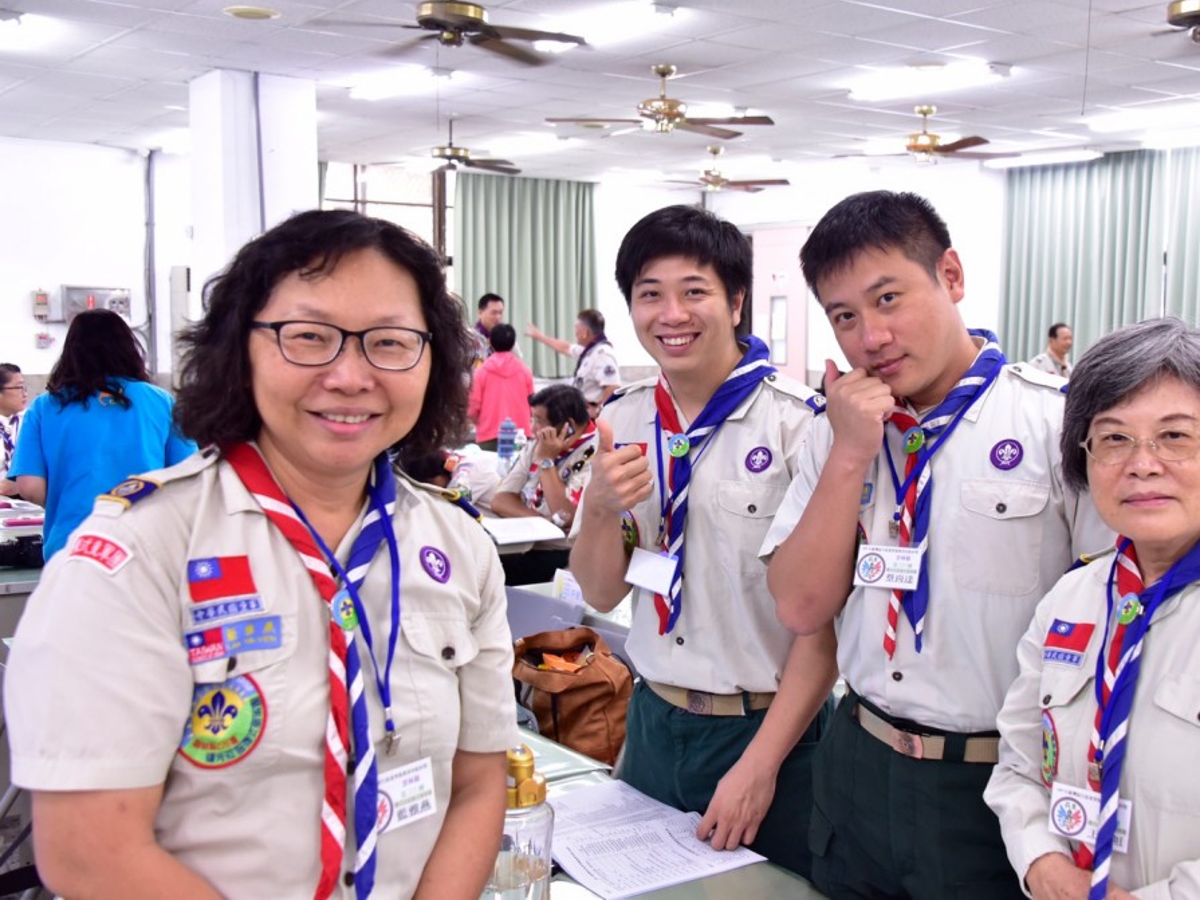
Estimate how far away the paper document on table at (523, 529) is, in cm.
483.6
